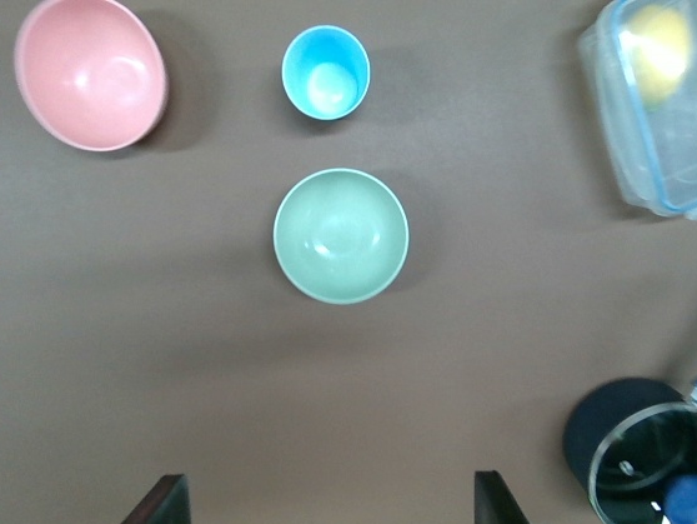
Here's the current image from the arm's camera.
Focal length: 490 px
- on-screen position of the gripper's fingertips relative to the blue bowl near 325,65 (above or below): below
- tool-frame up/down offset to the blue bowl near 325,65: up by 26.2 centimeters
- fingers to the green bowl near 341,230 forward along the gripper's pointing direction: 36.6 centimeters
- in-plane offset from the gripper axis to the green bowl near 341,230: left by 1.1 centimeters, up by 9.4 centimeters
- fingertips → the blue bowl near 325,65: 44.7 centimeters
